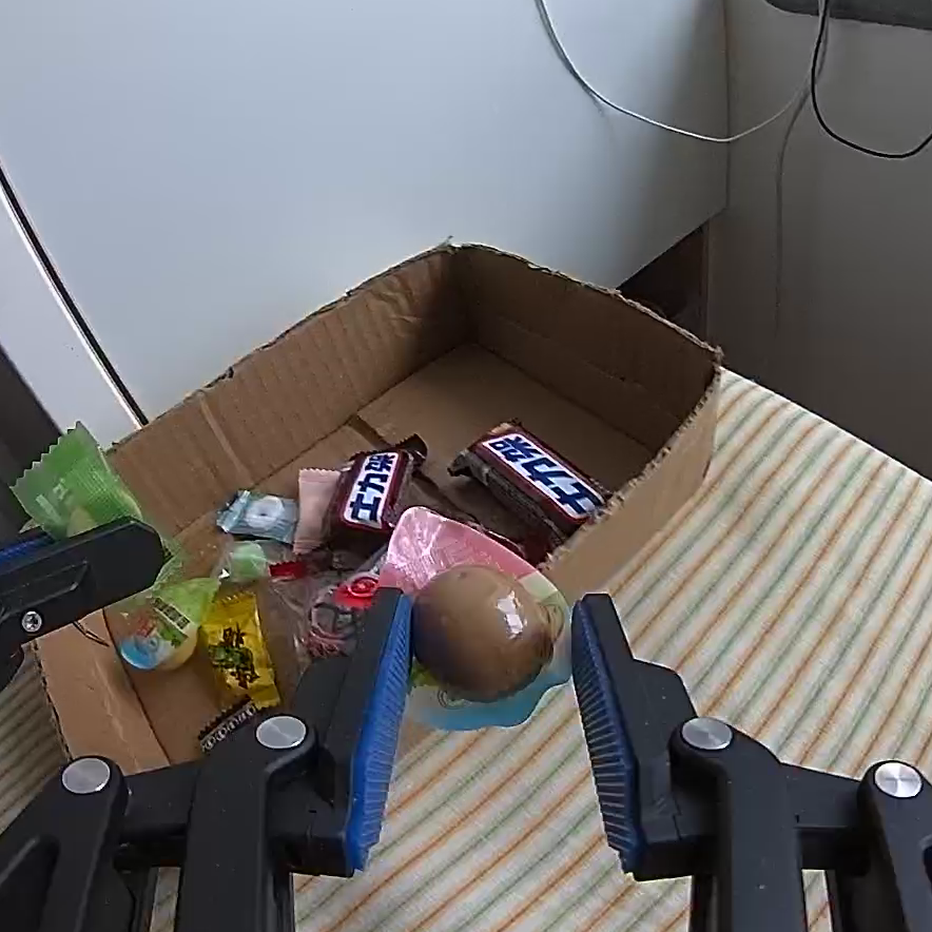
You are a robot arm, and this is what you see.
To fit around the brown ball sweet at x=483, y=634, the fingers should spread 2.6 centimeters.
